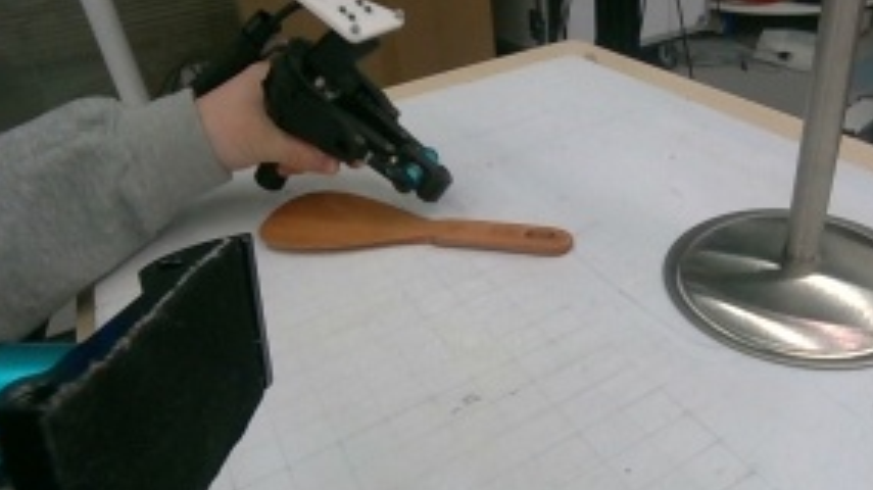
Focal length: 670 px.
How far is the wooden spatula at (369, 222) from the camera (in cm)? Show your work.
Physical size ≈ 20.9 cm
Edges: (265, 220), (555, 227)
Apparent size = sqrt((555 - 265)^2 + (227 - 220)^2) = 290 px
Depth = focal length * physical size / apparent size = 670 * 20.9 / 290 = 48.3 cm
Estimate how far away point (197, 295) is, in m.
0.074
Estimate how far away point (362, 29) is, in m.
0.405
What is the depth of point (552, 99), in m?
0.652
